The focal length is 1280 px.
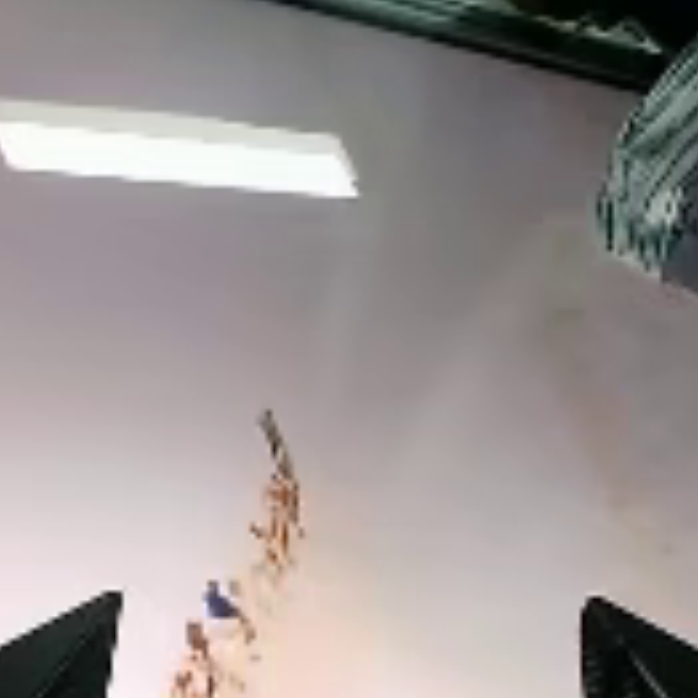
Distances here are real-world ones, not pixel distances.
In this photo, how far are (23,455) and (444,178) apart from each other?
42.5 cm

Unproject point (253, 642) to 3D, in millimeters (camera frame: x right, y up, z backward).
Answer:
(-42, -127, -549)

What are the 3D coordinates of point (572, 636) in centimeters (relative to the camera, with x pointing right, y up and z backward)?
(11.6, -14.9, -65.7)

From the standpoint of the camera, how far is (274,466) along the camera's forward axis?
625mm

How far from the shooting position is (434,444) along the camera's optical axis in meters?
0.70

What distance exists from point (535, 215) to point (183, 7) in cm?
28.1

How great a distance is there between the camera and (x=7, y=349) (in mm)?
587

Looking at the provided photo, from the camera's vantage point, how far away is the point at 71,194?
678mm

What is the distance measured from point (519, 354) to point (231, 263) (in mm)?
198

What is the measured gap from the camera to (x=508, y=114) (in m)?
0.99

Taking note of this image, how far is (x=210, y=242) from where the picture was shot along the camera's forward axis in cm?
71.2

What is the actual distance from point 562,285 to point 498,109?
184 mm

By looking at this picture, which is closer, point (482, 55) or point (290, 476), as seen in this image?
point (290, 476)

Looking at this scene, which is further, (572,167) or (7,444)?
(572,167)

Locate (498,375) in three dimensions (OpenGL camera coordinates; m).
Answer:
(0.090, -0.016, -0.772)

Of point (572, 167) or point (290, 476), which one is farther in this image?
point (572, 167)

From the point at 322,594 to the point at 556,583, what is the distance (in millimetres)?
152

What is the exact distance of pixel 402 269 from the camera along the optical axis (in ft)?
2.60

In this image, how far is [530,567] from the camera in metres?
0.68

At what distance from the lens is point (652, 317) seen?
91.4 cm

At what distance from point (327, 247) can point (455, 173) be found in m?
0.17
